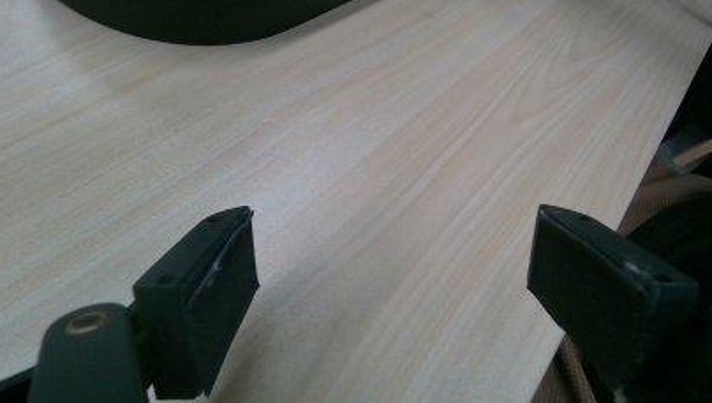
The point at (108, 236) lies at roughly 124 millimeters from the camera.
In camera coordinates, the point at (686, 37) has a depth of 296 millimeters.
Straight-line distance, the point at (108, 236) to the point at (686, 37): 404 millimeters.
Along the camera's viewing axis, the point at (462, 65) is 210 millimeters out.
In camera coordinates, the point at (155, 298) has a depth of 64 millimeters.
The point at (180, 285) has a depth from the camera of 64 millimeters.
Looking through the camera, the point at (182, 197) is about 136 millimeters away.
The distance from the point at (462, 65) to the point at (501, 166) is 64 millimeters.
